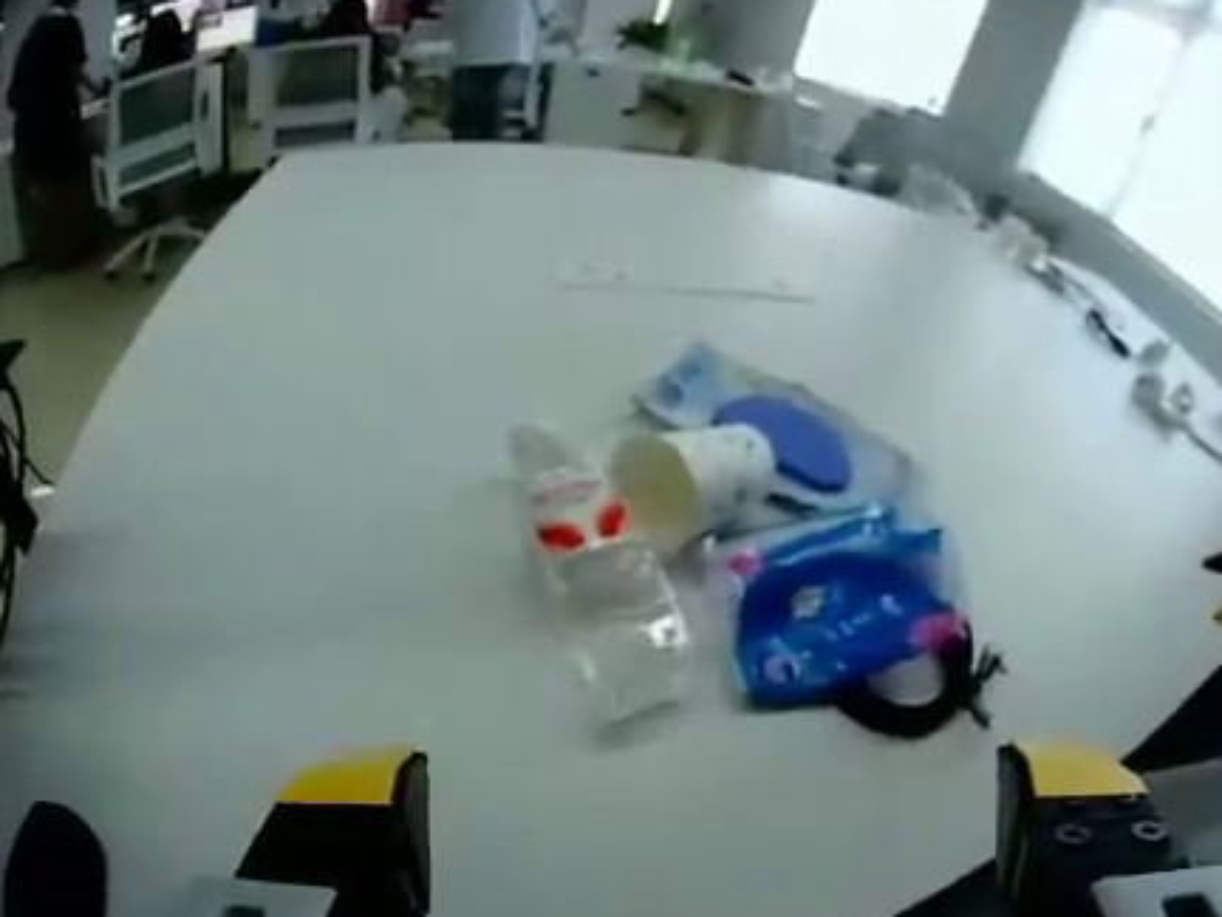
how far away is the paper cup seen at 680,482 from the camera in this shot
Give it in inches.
Close to 12.1 in.
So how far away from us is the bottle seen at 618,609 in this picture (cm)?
Roughly 27.4 cm from the viewpoint.
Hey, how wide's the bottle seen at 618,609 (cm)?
I'd say 5.1 cm.
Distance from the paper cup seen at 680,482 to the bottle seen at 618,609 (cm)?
That's roughly 7.4 cm.
